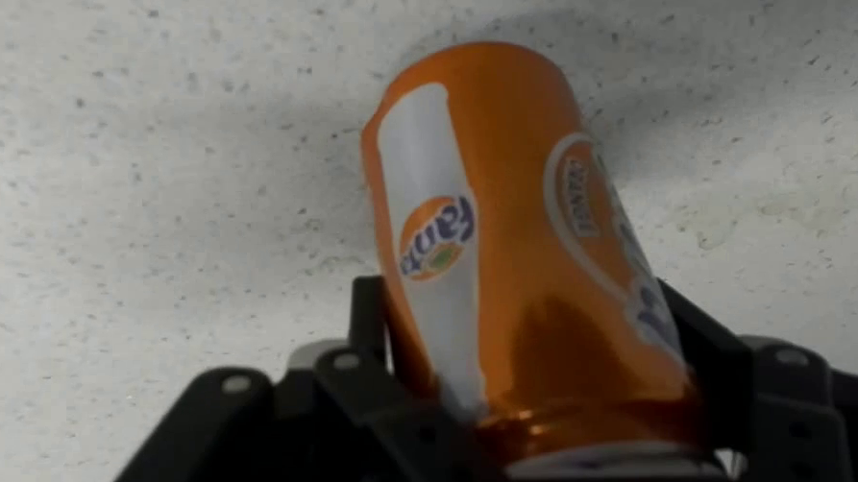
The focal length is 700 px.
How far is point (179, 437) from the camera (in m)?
0.102
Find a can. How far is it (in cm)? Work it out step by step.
Location: (503, 186)
Edges: (388, 312), (632, 229)
Span in the image = √((632 - 388)² + (312 - 229)²) = 258 px
Real span ≈ 5.4 cm
Distance = focal length × real span / span in the image = 700 × 5.4 / 258 = 14.7 cm
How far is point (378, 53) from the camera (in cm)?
19.0
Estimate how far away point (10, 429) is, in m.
0.301
